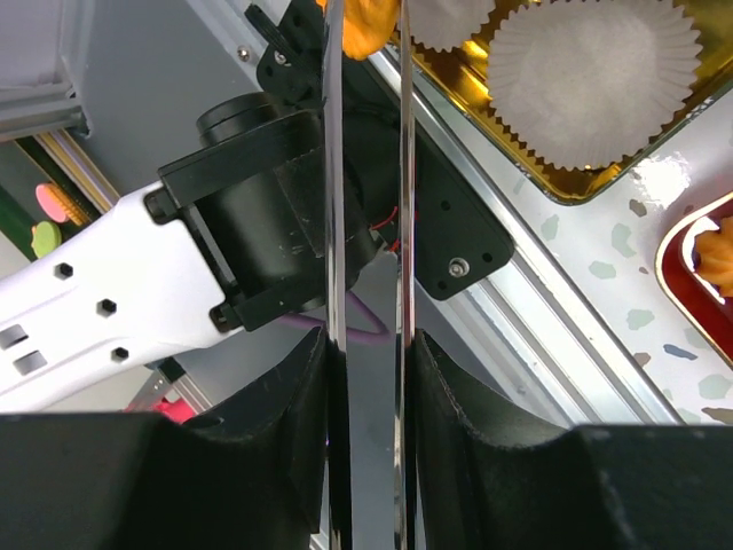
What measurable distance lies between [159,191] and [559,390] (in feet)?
0.874

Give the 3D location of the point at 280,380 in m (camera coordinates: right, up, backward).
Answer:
(-0.020, -0.021, -0.096)

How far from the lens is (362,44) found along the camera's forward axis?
18.2 centimetres

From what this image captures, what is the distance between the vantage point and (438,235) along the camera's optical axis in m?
0.285

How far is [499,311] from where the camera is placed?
0.976ft

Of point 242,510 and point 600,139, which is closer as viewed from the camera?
point 242,510

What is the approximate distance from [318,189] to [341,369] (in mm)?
76

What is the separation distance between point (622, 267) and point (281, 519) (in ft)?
0.772

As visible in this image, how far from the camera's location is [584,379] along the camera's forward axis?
0.288 metres

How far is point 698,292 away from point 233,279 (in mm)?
221

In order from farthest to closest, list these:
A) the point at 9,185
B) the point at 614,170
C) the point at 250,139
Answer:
the point at 9,185 → the point at 614,170 → the point at 250,139

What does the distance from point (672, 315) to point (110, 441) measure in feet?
0.903

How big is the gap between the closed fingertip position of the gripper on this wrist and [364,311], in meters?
0.214

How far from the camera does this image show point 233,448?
0.142 feet

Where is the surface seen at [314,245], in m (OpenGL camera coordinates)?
(-0.023, 0.014, -0.171)

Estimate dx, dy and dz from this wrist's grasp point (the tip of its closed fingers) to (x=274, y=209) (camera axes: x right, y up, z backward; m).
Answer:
(-0.036, 0.045, -0.016)

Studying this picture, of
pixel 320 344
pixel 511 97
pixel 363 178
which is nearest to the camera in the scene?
pixel 320 344

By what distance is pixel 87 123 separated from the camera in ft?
1.472

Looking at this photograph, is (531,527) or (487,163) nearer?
(531,527)

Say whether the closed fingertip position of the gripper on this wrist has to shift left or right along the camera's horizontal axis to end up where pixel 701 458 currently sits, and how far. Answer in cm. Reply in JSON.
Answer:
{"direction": "right", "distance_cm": 2.5}

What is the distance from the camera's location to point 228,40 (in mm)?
309

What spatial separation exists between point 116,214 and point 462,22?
0.168 meters

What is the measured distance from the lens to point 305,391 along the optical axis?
8.9 centimetres

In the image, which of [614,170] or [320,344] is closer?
[320,344]

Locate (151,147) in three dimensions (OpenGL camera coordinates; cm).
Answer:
(-20.6, 12.4, -41.1)

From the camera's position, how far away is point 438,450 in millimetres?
75

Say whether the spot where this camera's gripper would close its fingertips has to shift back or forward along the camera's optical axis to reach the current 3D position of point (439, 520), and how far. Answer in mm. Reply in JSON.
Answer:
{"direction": "back", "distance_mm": 74}
